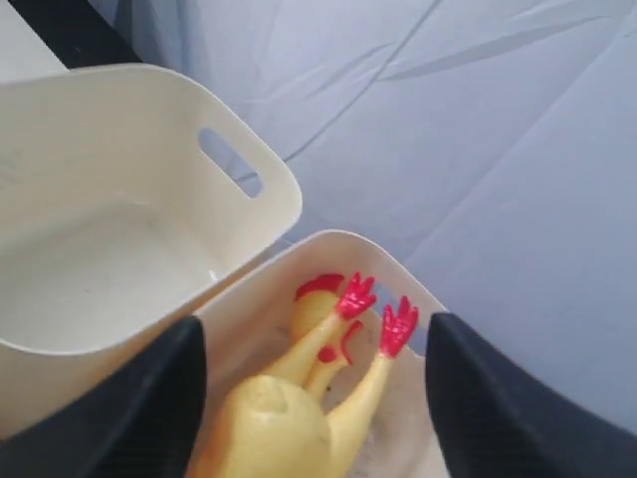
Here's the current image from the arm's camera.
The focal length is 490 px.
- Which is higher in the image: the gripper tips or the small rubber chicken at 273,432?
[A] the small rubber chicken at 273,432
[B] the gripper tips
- [B]
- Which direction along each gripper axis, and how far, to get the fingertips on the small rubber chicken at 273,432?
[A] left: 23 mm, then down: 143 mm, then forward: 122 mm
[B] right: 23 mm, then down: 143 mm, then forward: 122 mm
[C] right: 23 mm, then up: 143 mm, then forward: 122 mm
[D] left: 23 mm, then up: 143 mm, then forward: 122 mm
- [A]
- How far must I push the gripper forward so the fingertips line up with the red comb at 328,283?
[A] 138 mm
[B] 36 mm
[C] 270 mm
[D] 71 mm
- [C]
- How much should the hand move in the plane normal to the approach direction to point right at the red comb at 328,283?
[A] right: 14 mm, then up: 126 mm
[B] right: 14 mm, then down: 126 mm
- [B]
